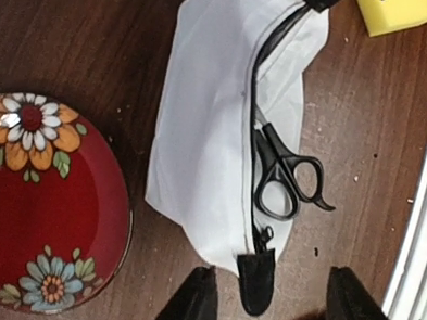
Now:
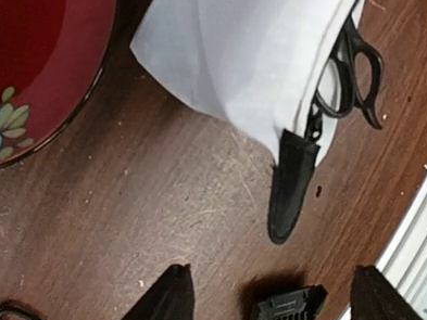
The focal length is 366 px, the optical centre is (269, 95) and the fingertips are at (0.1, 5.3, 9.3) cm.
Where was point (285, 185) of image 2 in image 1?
[249, 286]
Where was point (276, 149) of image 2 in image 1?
[236, 268]
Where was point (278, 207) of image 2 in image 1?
[251, 298]
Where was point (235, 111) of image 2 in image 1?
[206, 254]
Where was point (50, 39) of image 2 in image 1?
[91, 212]
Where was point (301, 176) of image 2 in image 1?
[263, 274]
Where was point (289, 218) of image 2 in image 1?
[265, 298]
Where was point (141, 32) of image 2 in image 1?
[148, 191]
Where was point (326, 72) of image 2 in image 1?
[272, 191]
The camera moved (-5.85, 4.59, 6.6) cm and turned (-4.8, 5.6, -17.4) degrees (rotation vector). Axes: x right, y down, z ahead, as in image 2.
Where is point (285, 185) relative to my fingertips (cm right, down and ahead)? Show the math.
Match in image 1: (249, 286)
Lens distortion: too large to triangulate
Depth by eye ≈ 11.1 cm
Right of the camera = (x - centre x) * depth / focal length = (285 - 269) * 11.1 / 366 = 0.5 cm
Down from the camera = (y - centre y) * depth / focal length = (185 - 95) * 11.1 / 366 = 2.7 cm
From the fingertips = (right, down, depth) - fingertips = (0.5, 2.7, 11.1) - (0.1, 5.3, 9.3) = (0.4, -2.6, 1.8) cm
Would the fingertips close on that exact spot? no
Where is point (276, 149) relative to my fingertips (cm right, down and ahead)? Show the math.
Match in image 1: (236, 268)
Lens distortion: too large to triangulate
Depth by eye ≈ 11.1 cm
Right of the camera = (x - centre x) * depth / focal length = (276 - 269) * 11.1 / 366 = 0.2 cm
Down from the camera = (y - centre y) * depth / focal length = (149 - 95) * 11.1 / 366 = 1.6 cm
From the fingertips = (right, down, depth) - fingertips = (0.2, 1.6, 11.1) - (0.1, 5.3, 9.3) = (0.1, -3.7, 1.8) cm
Would the fingertips close on that exact spot? no
